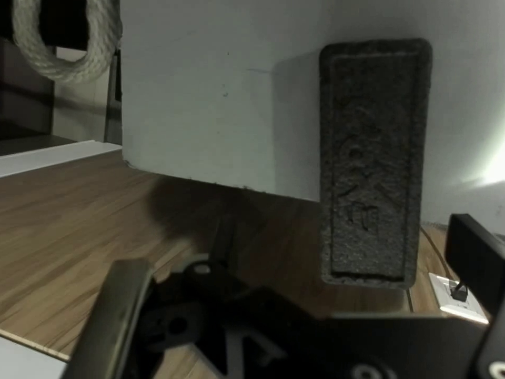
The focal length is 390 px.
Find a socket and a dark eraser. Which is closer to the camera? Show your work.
Socket: pixel (445, 295), depth ≈ 75.4 cm
Dark eraser: pixel (375, 163), depth ≈ 18.1 cm
Compare the depths: 18.1 < 75.4
Answer: dark eraser
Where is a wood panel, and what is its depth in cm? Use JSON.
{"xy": [44, 221], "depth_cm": 72.2}
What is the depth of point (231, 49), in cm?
22.2
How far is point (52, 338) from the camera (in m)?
0.453
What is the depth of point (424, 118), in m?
0.172
